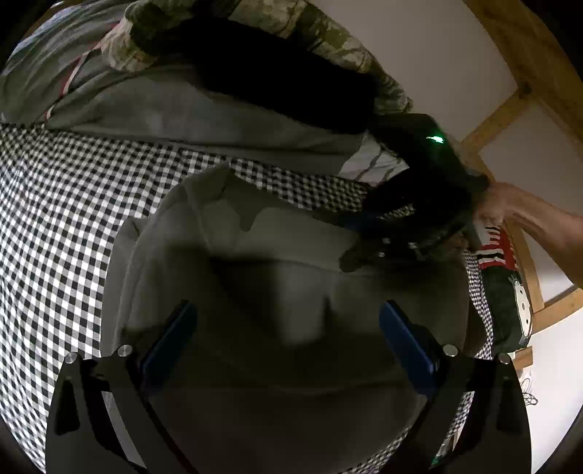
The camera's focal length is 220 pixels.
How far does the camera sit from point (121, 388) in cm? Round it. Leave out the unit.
5
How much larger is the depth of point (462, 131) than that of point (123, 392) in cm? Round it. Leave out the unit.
90
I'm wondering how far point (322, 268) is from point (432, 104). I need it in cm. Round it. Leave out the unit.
125
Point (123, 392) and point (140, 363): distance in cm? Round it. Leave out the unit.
2
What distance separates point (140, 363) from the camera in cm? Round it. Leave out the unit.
6
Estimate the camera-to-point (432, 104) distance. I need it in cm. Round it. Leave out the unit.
85
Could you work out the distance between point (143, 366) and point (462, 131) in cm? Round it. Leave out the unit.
161
